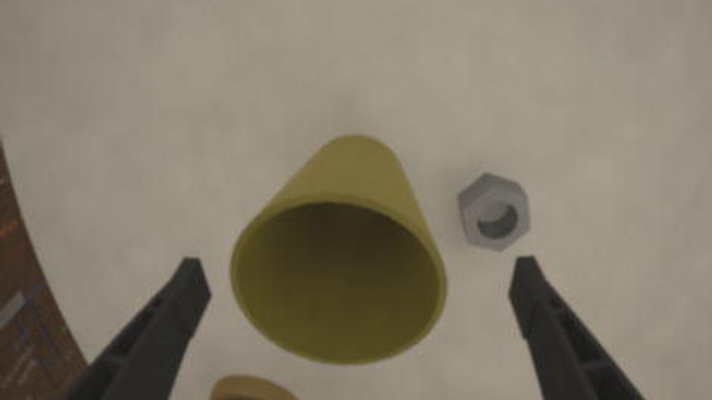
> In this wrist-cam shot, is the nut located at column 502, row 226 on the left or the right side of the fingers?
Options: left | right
right
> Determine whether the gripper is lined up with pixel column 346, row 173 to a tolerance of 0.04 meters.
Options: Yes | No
Yes
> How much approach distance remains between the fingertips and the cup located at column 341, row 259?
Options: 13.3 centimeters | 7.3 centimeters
7.3 centimeters
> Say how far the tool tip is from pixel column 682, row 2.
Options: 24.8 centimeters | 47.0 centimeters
24.8 centimeters
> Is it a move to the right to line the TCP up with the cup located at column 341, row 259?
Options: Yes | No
No
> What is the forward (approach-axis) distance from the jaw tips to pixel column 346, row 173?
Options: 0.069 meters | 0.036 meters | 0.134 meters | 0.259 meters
0.036 meters
